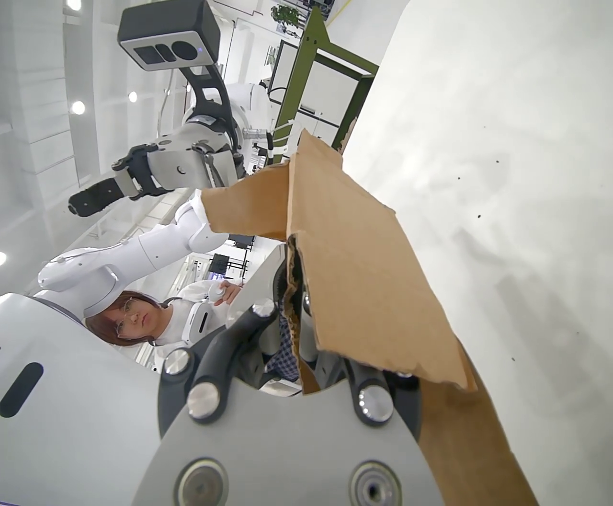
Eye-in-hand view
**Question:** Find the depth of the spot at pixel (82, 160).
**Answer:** 373.0 cm.

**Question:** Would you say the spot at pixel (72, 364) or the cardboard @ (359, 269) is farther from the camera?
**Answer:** The spot at pixel (72, 364).

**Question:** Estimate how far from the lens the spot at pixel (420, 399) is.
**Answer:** 6.1 cm.

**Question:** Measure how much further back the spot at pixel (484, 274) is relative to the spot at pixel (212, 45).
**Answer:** 3.0 cm.

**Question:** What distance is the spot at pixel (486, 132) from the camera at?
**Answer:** 21.4 cm.

